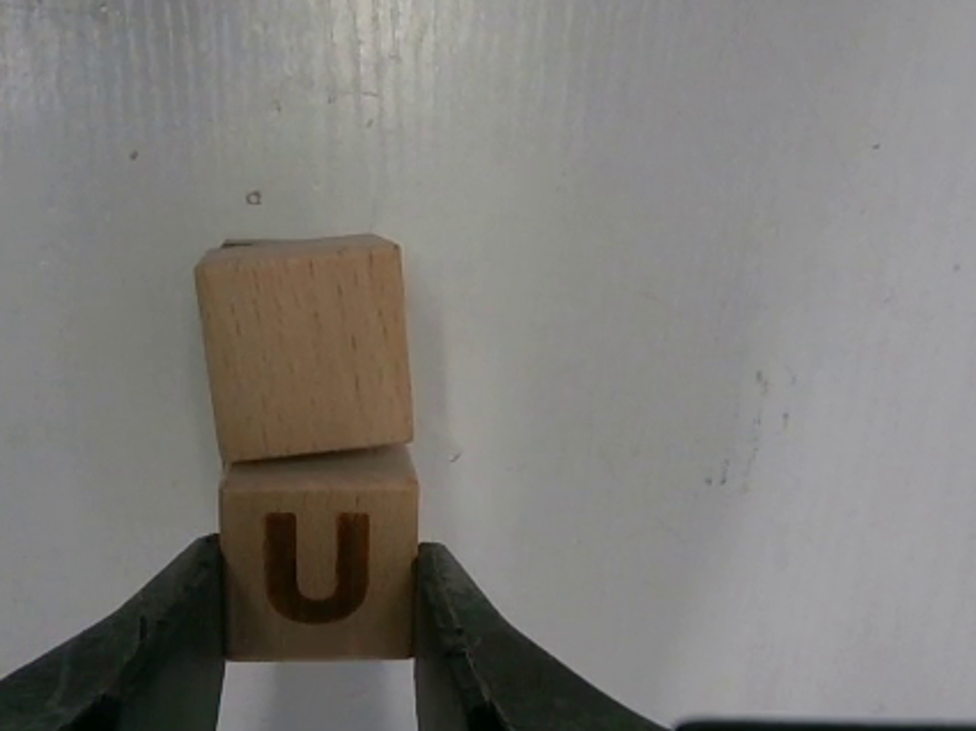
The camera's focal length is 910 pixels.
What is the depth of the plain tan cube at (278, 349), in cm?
13.3
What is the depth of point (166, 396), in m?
0.18
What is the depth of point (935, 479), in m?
0.20
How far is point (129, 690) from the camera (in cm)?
8.5
